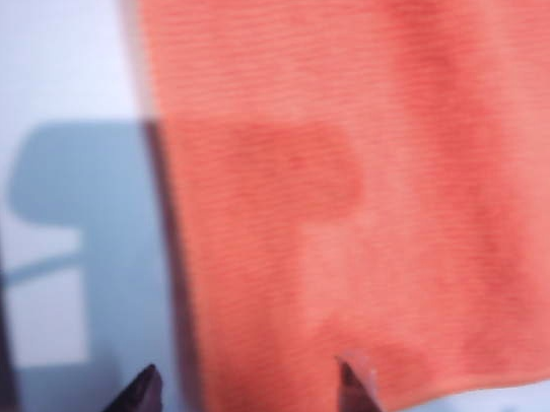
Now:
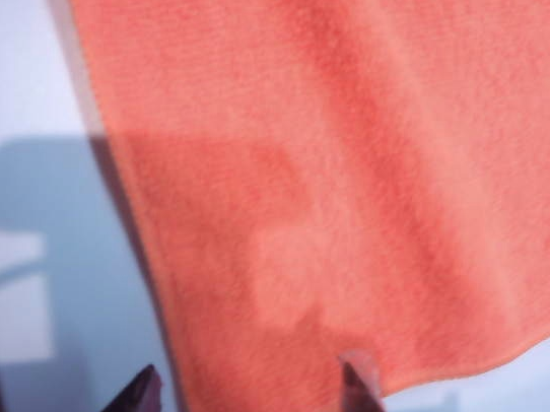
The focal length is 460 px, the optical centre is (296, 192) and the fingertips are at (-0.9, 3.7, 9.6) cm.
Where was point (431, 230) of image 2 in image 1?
[498, 219]
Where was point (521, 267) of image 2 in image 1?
out of view
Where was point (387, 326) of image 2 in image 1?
[432, 326]
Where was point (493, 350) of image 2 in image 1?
out of view
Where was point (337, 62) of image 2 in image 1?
[416, 13]
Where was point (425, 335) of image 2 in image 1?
[475, 338]
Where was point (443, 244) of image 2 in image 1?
[510, 235]
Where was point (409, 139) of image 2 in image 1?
[488, 110]
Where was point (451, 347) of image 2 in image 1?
[503, 353]
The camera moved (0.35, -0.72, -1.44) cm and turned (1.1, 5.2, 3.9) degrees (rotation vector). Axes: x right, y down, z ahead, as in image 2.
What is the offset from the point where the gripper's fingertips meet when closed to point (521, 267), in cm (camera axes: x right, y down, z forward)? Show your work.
Same point in image 1: out of view, so can't triangulate
Estimated depth ~ 15.8 cm
Right of the camera = (x - centre x) * depth / focal length = (521 - 296) * 15.8 / 460 = 7.7 cm
Down from the camera = (y - centre y) * depth / focal length = (267 - 192) * 15.8 / 460 = 2.6 cm
From the fingertips = (right, down, depth) - fingertips = (7.7, 2.6, 15.8) - (-0.9, 3.7, 9.6) = (8.6, -1.1, 6.2) cm
Between the fingers? no
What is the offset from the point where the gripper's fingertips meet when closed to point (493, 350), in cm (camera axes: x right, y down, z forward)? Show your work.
Same point in image 1: out of view, so can't triangulate
Estimated depth ~ 14.9 cm
Right of the camera = (x - centre x) * depth / focal length = (493 - 296) * 14.9 / 460 = 6.4 cm
Down from the camera = (y - centre y) * depth / focal length = (350 - 192) * 14.9 / 460 = 5.1 cm
From the fingertips = (right, down, depth) - fingertips = (6.4, 5.1, 14.9) - (-0.9, 3.7, 9.6) = (7.3, 1.4, 5.3) cm
Between the fingers? no
